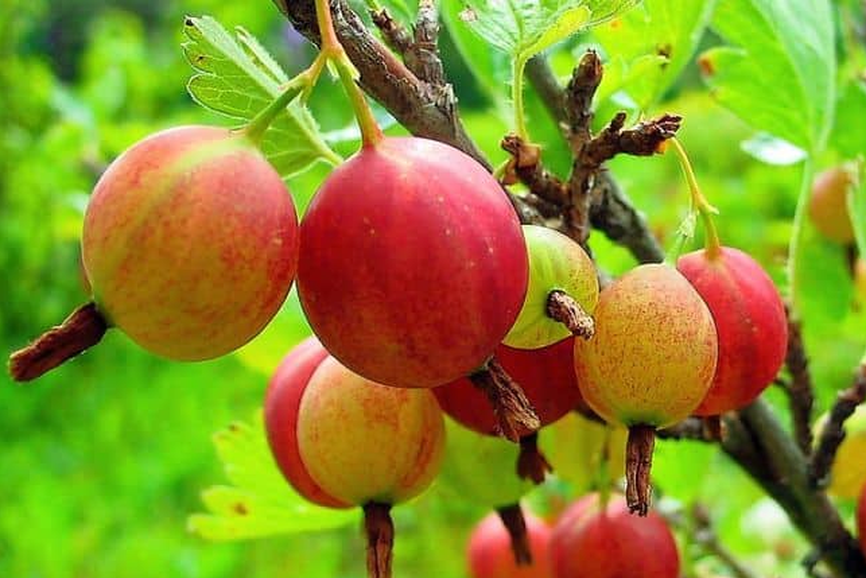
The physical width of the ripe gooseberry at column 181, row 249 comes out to 2 centimeters.
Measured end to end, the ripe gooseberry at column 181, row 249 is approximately 3 centimeters.
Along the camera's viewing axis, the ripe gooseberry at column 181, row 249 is 14 centimeters out.
